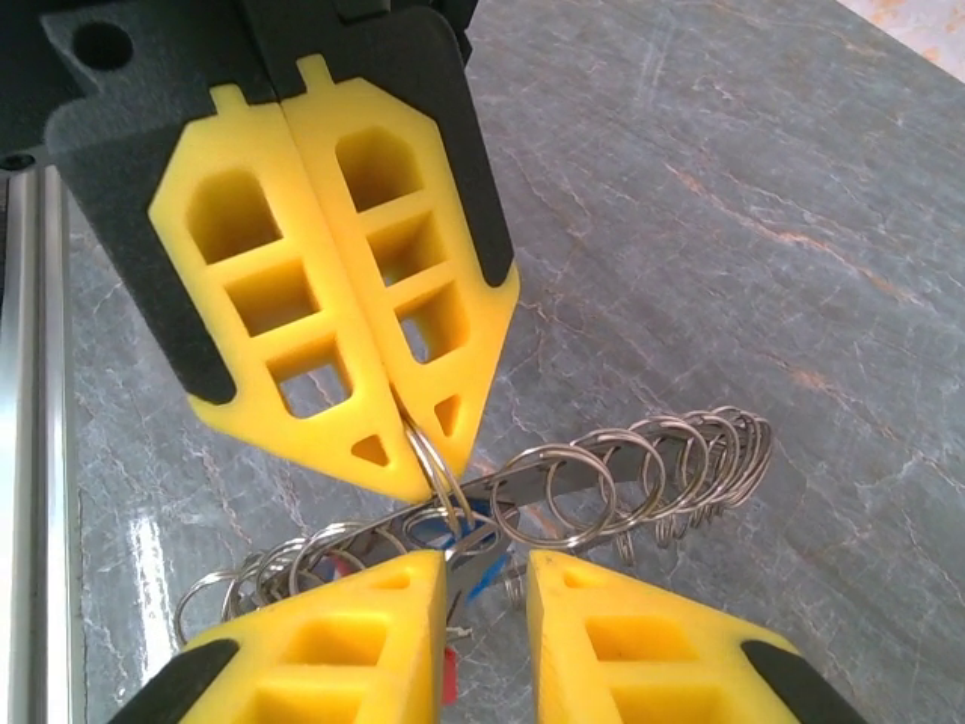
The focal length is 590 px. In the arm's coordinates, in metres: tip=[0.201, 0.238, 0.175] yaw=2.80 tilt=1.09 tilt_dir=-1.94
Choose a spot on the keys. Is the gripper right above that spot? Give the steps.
Keys: pixel (438, 531)
Going straight down, the gripper lands at: (468, 701)
Error right in the image: about -0.010 m
Error up in the image: about 0.012 m
Image right, in the arm's axes = (cos(yaw), sin(yaw)) = (cos(2.80), sin(2.80)) = (-0.942, 0.335)
Image up, in the arm's axes = (-sin(yaw), cos(yaw)) = (-0.335, -0.942)
Move = error right * image right + error up * image up = -0.010 * (-0.942, 0.335) + 0.012 * (-0.335, -0.942) = (0.005, -0.015) m
Goal = tip + move = (0.201, 0.238) + (0.005, -0.015) = (0.206, 0.223) m
Length of the move = sqrt(0.005^2 + (-0.015)^2) = 0.016 m
Lined up (within 0.02 m)? 0.016 < 0.02, so yes
